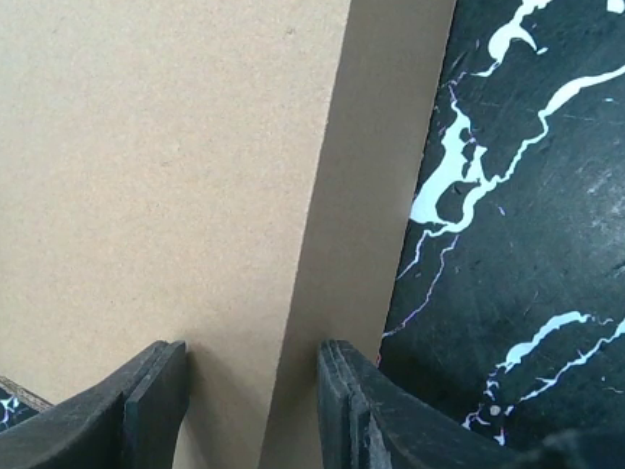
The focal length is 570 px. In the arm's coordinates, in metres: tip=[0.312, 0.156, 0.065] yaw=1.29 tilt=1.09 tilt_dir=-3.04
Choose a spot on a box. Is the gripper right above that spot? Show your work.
Box: pixel (185, 116)
Going straight down, the gripper lands at: (247, 351)
Gap right in the picture ≈ -0.010 m
Gap up in the picture ≈ 0.062 m
Picture right, in the arm's axes = (cos(yaw), sin(yaw)) = (cos(1.29), sin(1.29)) = (0.277, 0.961)
Picture up, in the arm's axes = (-sin(yaw), cos(yaw)) = (-0.961, 0.277)
Move = gap right × picture right + gap up × picture up = -0.010 × (0.277, 0.961) + 0.062 × (-0.961, 0.277) = (-0.062, 0.008) m
New position = tip + move = (0.312, 0.156) + (-0.062, 0.008) = (0.250, 0.164) m
Length of the move = √((-0.062)² + 0.008²) = 0.063 m
Lined up (within 0.02 m)? 0.063 ≥ 0.02, so no
